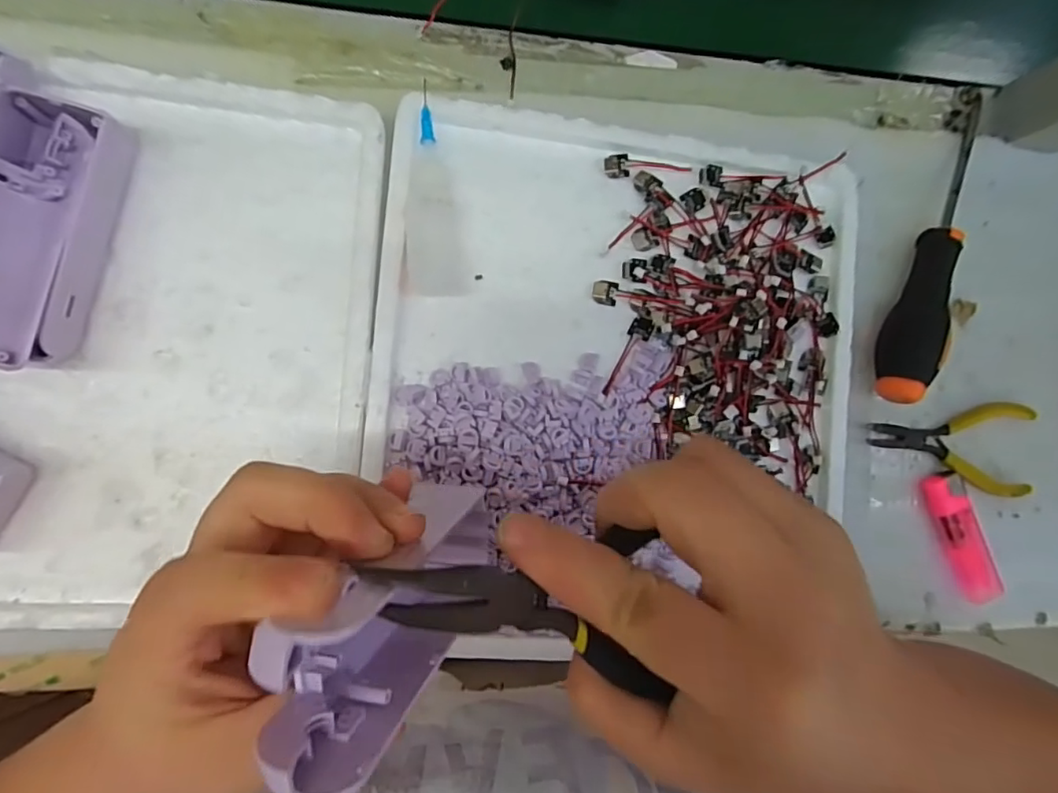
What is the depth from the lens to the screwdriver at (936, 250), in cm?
32.7
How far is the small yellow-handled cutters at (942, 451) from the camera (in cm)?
34.1
